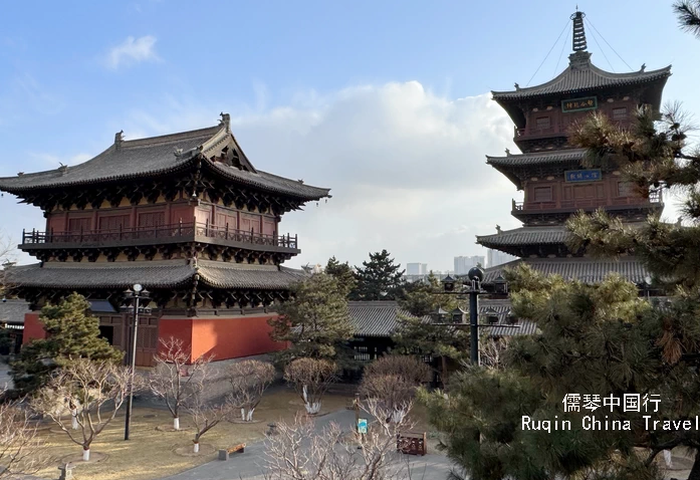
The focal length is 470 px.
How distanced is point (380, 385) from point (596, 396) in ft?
39.7

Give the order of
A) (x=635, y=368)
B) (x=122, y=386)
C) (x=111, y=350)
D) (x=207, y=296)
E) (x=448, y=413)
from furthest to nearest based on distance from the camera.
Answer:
(x=207, y=296) > (x=111, y=350) > (x=122, y=386) > (x=448, y=413) > (x=635, y=368)

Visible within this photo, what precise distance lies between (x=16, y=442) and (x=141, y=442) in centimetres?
533

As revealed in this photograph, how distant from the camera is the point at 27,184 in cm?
2459

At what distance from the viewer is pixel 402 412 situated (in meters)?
14.2

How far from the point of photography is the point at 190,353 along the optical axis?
19549mm

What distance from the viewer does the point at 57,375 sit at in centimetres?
1562

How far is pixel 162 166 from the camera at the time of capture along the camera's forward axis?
22426mm

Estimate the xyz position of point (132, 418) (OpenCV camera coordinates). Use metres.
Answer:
(-8.41, 6.87, 17.86)

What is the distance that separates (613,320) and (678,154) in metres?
1.93

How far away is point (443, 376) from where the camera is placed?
19357 millimetres

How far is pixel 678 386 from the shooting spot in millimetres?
4046

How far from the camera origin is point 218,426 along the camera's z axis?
1684 cm

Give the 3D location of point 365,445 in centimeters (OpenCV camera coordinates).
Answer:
(25, 344, 786)

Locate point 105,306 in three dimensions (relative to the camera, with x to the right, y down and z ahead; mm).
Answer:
(-11230, 3075, 21357)

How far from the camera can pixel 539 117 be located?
24102 mm

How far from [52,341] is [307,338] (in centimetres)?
975

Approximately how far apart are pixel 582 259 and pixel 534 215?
2.91m

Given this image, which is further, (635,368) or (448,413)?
(448,413)

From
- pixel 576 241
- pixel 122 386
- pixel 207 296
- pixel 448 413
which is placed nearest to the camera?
pixel 576 241

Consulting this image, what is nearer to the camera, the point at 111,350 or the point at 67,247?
the point at 111,350

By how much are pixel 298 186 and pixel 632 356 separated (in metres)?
25.8

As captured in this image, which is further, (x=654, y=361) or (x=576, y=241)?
(x=576, y=241)
